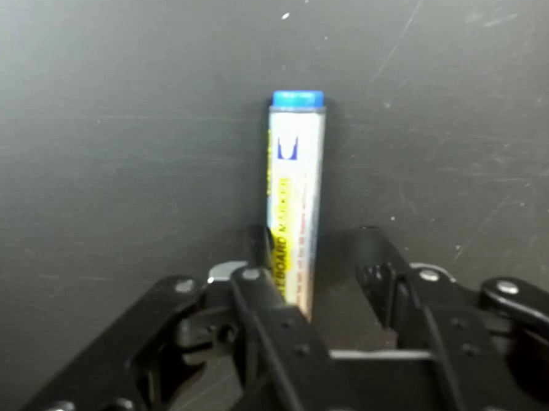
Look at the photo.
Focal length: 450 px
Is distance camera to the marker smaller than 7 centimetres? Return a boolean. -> False
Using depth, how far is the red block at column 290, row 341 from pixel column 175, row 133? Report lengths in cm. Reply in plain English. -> There isn't a red block in this view.
